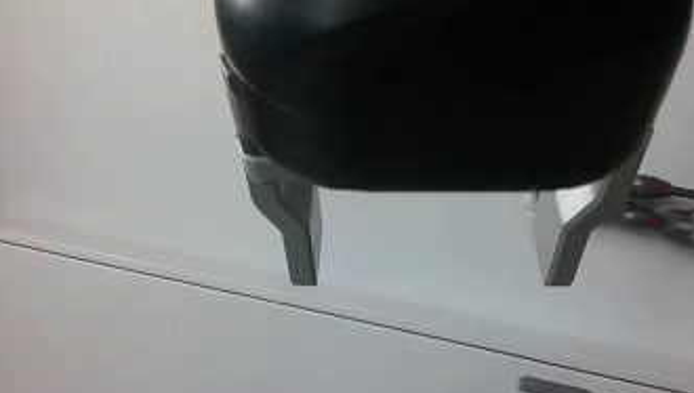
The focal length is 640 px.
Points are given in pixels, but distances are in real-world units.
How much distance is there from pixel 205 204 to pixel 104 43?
446 mm

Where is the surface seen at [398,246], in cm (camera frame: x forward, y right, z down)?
(137.9, 11.2, 11.0)

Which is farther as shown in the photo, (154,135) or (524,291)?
(154,135)

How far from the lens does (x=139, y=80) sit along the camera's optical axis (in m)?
1.504

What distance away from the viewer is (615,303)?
127.3cm

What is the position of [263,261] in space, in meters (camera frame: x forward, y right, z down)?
(1.405, -0.182, 0.143)

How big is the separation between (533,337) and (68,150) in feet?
3.699

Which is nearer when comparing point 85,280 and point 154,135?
point 85,280

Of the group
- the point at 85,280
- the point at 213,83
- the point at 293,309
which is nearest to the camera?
the point at 293,309

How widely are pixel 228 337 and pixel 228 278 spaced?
0.373 feet

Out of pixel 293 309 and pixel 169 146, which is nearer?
pixel 293 309

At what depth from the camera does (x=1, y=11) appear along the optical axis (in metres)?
1.590

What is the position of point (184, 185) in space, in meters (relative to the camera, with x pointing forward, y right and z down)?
(1.463, -0.364, -0.022)

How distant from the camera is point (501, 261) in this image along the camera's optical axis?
132.6 centimetres

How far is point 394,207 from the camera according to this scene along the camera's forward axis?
1385 millimetres

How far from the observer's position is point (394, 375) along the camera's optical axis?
44.50 inches

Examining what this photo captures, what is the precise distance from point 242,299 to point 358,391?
0.272 m

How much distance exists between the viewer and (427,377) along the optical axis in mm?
1117

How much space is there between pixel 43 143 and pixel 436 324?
102.5 cm

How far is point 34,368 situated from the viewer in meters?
1.271

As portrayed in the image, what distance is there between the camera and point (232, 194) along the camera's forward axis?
4.699 feet

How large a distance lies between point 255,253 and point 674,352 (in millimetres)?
895

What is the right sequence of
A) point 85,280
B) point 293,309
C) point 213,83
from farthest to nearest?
point 213,83 > point 85,280 > point 293,309
